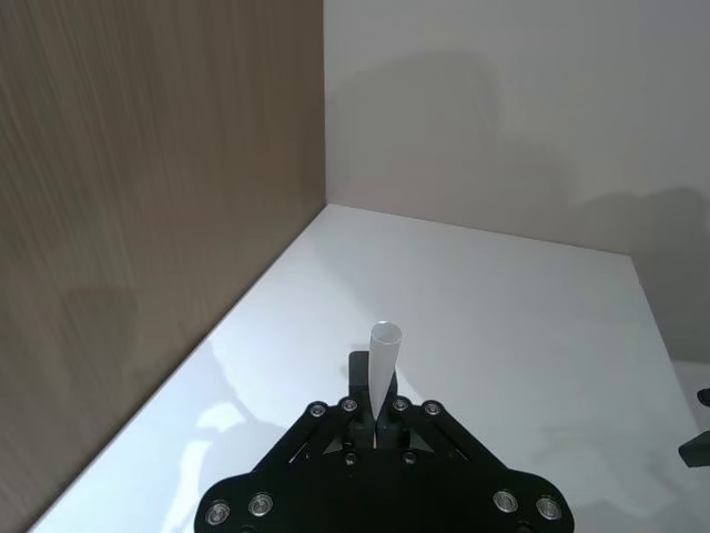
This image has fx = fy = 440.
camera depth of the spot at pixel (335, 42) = 0.626 metres.
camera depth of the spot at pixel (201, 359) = 0.480 metres.
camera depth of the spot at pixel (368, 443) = 0.157 metres.
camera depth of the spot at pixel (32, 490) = 0.311 metres.
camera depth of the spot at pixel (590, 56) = 0.541 metres.
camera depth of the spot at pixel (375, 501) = 0.126 metres.
